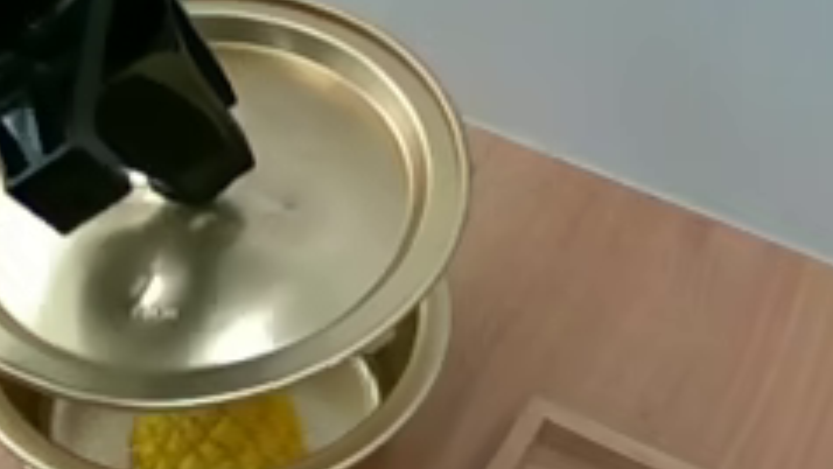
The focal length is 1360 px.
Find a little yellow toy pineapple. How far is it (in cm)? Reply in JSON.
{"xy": [250, 435], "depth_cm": 45.0}
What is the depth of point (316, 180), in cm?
42.7
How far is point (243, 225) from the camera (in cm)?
41.5
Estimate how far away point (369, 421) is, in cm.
43.0
